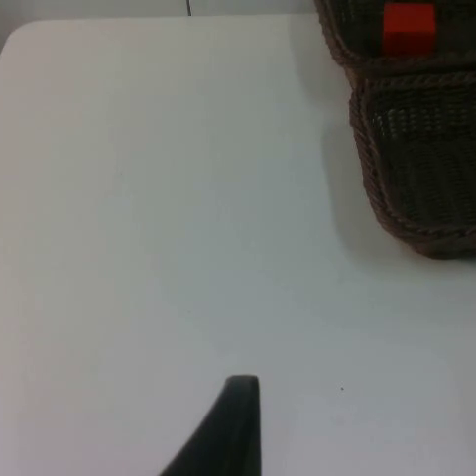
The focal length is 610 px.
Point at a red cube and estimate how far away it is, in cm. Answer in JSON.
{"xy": [408, 22], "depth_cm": 60.3}
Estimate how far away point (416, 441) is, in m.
0.404
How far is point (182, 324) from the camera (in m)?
0.465
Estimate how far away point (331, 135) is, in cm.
60.4
